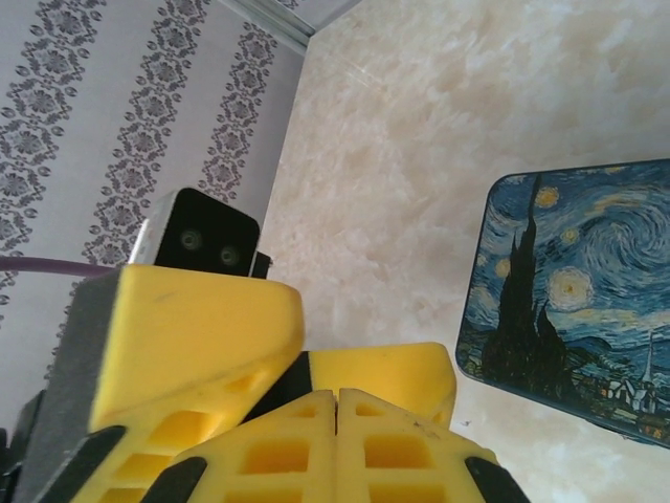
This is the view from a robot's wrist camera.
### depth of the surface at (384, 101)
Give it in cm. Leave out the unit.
50.9

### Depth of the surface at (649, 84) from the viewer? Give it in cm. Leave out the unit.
27.7

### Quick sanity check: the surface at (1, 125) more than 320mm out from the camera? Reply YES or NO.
YES.

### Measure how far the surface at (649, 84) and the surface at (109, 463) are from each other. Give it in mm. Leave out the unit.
360

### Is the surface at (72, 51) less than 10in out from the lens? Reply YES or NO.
NO.

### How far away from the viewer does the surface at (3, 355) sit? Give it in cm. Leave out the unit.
54.1

